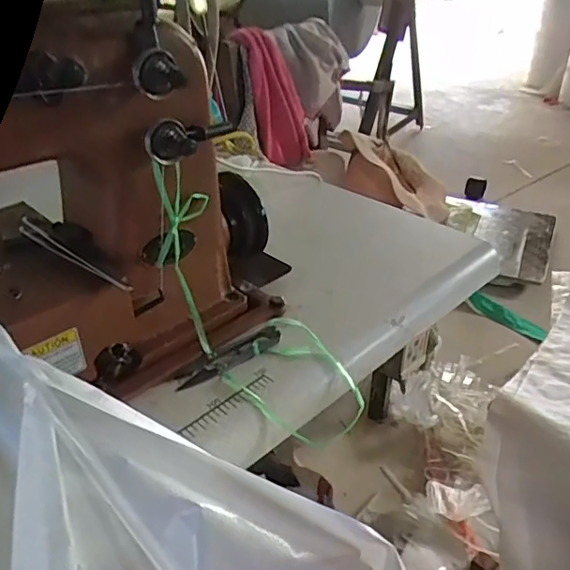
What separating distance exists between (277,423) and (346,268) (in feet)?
1.122

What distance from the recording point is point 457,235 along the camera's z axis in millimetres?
663

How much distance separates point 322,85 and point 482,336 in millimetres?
891

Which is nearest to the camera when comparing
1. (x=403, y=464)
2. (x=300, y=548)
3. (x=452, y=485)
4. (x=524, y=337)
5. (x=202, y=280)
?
(x=300, y=548)

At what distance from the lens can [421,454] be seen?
1.302 metres

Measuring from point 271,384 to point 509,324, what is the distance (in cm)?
139.6

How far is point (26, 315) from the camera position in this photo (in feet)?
1.278

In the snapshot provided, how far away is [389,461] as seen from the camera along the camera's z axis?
1274 mm

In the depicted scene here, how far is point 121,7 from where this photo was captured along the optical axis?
1.188 ft

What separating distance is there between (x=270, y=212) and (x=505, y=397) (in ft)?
1.305

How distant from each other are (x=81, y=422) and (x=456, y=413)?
1.102 m

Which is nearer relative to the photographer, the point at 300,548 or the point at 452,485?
the point at 300,548

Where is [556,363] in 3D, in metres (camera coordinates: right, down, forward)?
(0.393, 0.113, 0.782)

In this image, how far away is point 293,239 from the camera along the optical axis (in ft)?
2.458

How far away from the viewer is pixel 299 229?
75.1 centimetres

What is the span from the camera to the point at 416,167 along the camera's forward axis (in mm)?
1405

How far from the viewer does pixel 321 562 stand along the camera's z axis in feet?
1.272

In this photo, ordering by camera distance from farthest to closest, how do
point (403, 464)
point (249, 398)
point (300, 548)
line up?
point (403, 464)
point (249, 398)
point (300, 548)

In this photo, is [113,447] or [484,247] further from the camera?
[484,247]

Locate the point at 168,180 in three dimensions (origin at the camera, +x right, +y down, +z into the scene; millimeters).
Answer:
(-90, -81, 419)

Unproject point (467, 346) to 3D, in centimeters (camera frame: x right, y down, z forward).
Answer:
(55.4, 18.7, 164.3)

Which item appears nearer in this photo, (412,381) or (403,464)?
(403,464)

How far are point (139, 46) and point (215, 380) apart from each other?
25.9 centimetres
